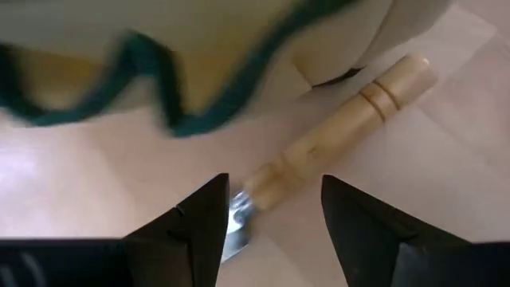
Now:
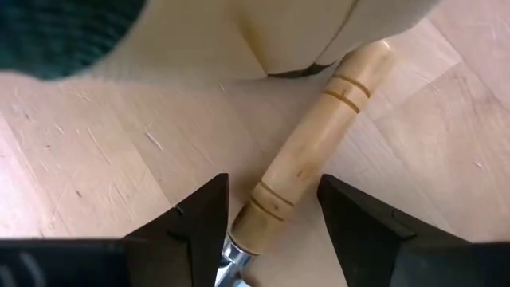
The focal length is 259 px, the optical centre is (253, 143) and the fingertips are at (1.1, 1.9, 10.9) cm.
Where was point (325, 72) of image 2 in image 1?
[361, 74]
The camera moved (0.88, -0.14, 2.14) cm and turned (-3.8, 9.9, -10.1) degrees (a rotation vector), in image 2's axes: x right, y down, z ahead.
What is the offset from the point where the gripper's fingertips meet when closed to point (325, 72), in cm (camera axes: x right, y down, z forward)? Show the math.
Same point in image 1: (361, 74)
Lens distortion: small, but the point shifts too little to triangulate reliably
Estimated depth ≈ 10.9 cm
Right of the camera = (x − centre x) × depth ÷ focal length = (325 − 253) × 10.9 ÷ 259 = 3.0 cm
Down from the camera = (y − centre y) × depth ÷ focal length = (72 − 143) × 10.9 ÷ 259 = -3.0 cm
Offset = (right, down, depth) − fingertips = (3.0, -3.0, 10.9) − (1.1, 1.9, 10.9) = (1.9, -4.9, 0.0) cm
If I closed now, would that point be between the fingertips? no
